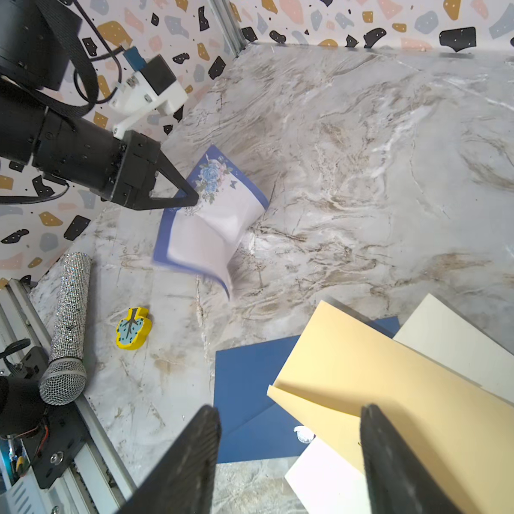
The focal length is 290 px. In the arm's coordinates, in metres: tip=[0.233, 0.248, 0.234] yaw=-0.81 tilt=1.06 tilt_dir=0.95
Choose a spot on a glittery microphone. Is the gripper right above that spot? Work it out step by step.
Glittery microphone: pixel (61, 382)
Where the gripper would land: (368, 441)
Gap right in the picture ≈ -0.373 m
Gap up in the picture ≈ 0.058 m
Picture right, in the arm's axes = (cos(yaw), sin(yaw)) = (cos(-0.81), sin(-0.81)) = (0.689, -0.724)
Picture up, in the arm's axes = (-sin(yaw), cos(yaw)) = (0.724, 0.689)
Move = gap right * picture right + gap up * picture up = -0.373 * (0.689, -0.724) + 0.058 * (0.724, 0.689) = (-0.215, 0.310) m
Goal = tip + move = (0.233, 0.248) + (-0.215, 0.310) = (0.018, 0.558) m
Length of the move = sqrt((-0.215)^2 + 0.310^2) = 0.377 m
Lined up (within 0.02 m)? 0.377 >= 0.02, so no
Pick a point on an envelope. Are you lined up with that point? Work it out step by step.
Envelope: pixel (258, 427)
Where the gripper would land: (368, 441)
Gap right in the picture ≈ -0.111 m
Gap up in the picture ≈ 0.011 m
Picture right, in the arm's axes = (cos(yaw), sin(yaw)) = (cos(-0.81), sin(-0.81)) = (0.689, -0.724)
Picture up, in the arm's axes = (-sin(yaw), cos(yaw)) = (0.724, 0.689)
Move = gap right * picture right + gap up * picture up = -0.111 * (0.689, -0.724) + 0.011 * (0.724, 0.689) = (-0.069, 0.088) m
Goal = tip + move = (0.233, 0.248) + (-0.069, 0.088) = (0.164, 0.336) m
Length of the move = sqrt((-0.069)^2 + 0.088^2) = 0.112 m
Lined up (within 0.02 m)? 0.112 >= 0.02, so no
